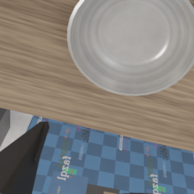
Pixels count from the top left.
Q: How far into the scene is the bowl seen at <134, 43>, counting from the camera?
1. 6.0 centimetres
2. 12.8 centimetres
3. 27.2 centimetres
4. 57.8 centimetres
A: 3
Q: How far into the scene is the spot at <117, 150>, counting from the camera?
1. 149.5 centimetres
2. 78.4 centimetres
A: 2
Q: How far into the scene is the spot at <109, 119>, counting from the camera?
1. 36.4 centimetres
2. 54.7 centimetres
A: 1
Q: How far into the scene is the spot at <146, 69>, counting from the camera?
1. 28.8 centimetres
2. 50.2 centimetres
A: 1
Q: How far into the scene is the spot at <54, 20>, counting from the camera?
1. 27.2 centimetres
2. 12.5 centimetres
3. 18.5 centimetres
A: 1
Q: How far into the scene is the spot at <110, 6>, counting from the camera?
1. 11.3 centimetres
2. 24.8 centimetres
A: 2
